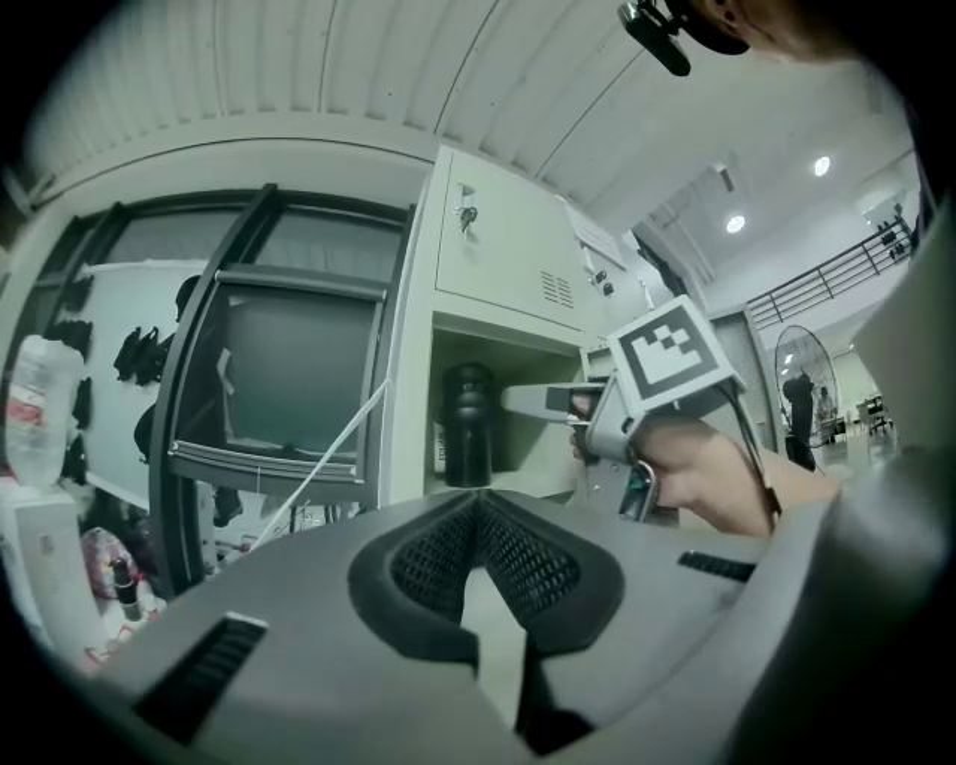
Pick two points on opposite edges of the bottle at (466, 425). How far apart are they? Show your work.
Actual span ≈ 7.5 cm
Endpoints: (444, 425), (492, 425)
Span in the image = 492 - 444 = 48 px
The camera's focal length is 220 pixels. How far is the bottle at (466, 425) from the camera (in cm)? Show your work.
Depth = focal length × actual span / span in the image = 220 × 7.5 / 48 = 34.4 cm
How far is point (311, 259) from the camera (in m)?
1.116
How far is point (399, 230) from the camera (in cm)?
140.2
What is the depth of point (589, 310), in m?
0.410
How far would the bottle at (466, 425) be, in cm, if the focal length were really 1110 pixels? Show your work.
Depth = focal length × actual span / span in the image = 1110 × 7.5 / 48 = 173.4 cm
